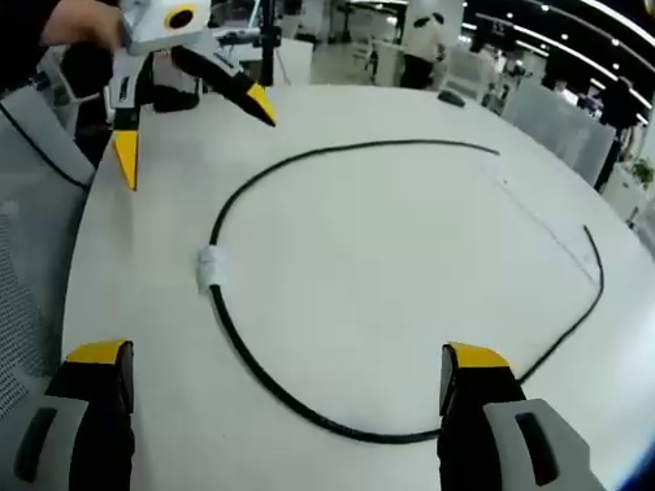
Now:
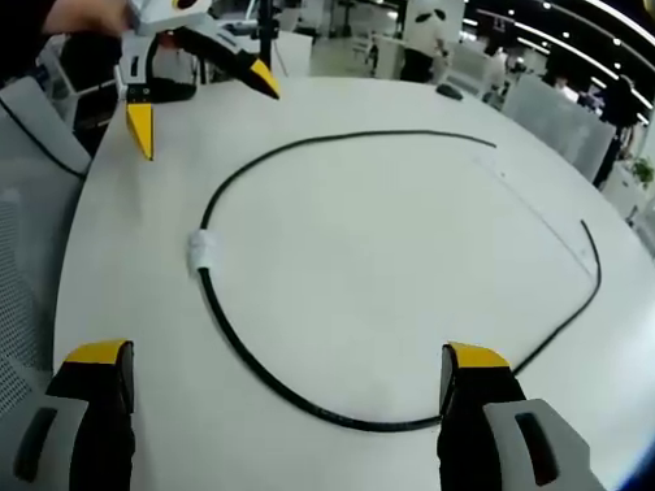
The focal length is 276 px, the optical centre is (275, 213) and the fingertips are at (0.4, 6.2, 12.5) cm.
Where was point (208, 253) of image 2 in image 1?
[218, 269]
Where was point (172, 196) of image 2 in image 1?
[179, 210]
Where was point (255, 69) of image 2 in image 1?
[251, 93]
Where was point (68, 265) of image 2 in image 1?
[73, 280]
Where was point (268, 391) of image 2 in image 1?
[276, 402]
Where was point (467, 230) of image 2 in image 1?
[470, 240]
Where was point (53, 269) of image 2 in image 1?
[58, 283]
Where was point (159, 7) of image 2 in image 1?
[151, 25]
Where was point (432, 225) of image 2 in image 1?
[436, 236]
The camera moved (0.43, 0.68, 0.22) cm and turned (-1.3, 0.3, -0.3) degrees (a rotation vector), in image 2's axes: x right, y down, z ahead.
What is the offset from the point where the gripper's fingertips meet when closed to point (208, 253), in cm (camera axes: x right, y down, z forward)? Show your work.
In image 1: (218, 269)
Lens distortion: small
Corrected for the turn = (218, 269) rotated by (1.3, -0.3, 0.3) degrees = (216, 262)
Disparity in y = 262 - 253 = 9 px, too small to triangulate
Depth ≈ 20.4 cm
Right of the camera ≈ -5.1 cm
Down from the camera ≈ 3.1 cm
Offset = (right, down, depth) - fingertips = (-5.1, 3.1, 20.4) - (0.4, 6.2, 12.5) = (-5.5, -3.1, 7.9) cm
If I closed now, would that point be between the fingertips? no
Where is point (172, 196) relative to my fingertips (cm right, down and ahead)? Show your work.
In image 1: (179, 210)
Lens distortion: small
Corrected for the turn = (179, 210) rotated by (1.3, -0.3, 0.3) degrees = (177, 203)
Disparity in y = 203 - 196 = 7 px, too small to triangulate
Depth ≈ 26.2 cm
Right of the camera ≈ -10.3 cm
Down from the camera ≈ -1.6 cm
Offset = (right, down, depth) - fingertips = (-10.3, -1.6, 26.2) - (0.4, 6.2, 12.5) = (-10.7, -7.8, 13.7) cm
If I closed now, would that point be between the fingertips? no
